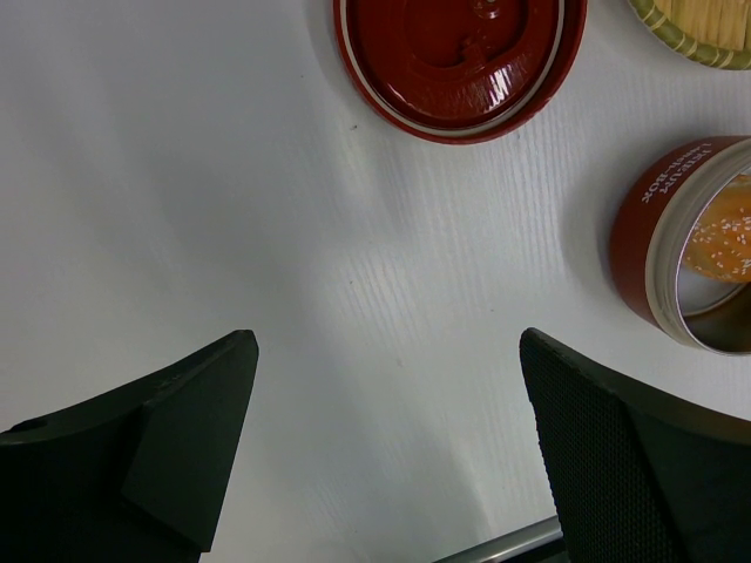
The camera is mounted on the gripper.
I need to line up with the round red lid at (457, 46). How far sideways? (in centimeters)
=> right 3.4
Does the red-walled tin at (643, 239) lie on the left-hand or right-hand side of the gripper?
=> right
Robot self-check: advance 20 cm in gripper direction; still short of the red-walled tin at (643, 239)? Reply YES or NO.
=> NO
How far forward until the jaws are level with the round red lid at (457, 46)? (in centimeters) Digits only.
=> 14.6
